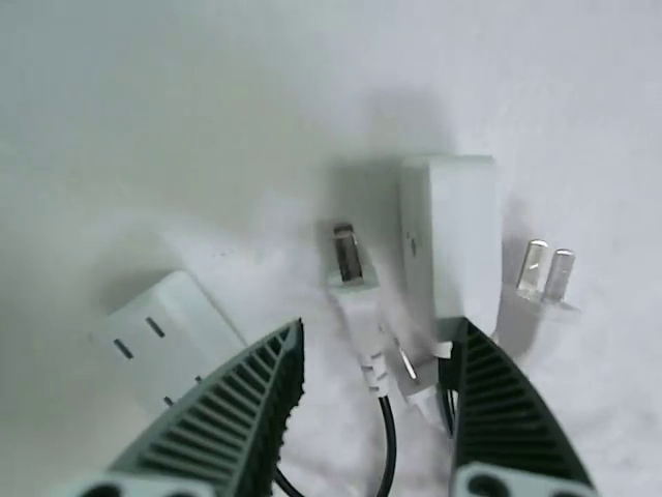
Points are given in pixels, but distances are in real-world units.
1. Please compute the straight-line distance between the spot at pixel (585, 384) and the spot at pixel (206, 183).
It comes to 13.1 centimeters.
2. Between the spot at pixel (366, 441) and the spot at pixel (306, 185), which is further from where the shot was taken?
The spot at pixel (366, 441), by depth.
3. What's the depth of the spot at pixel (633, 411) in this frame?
Roughly 15.1 centimeters.
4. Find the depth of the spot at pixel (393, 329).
The camera is 14.8 centimeters from the spot at pixel (393, 329).
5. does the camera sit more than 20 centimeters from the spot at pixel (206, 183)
no
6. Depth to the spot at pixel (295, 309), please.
It's roughly 14.4 centimeters from the lens.
